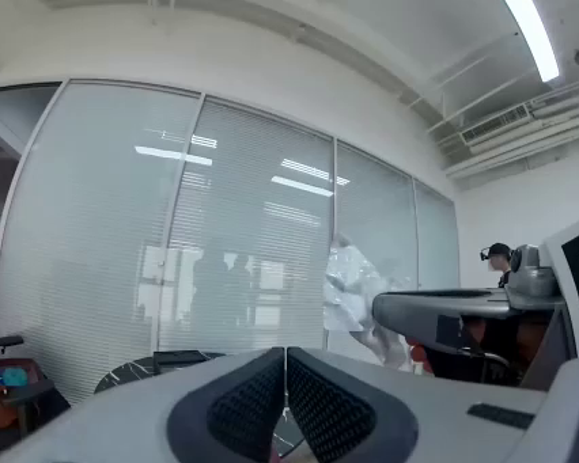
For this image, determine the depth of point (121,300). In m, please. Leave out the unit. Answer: 0.85
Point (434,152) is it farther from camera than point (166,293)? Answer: Yep.
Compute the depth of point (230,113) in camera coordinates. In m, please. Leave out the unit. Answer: 1.33
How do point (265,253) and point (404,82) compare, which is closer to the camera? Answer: point (265,253)
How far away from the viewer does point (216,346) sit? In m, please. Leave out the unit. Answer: 1.00
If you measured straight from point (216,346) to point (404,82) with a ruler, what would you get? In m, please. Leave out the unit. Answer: 3.12
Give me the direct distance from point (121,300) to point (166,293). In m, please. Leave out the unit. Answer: 0.25
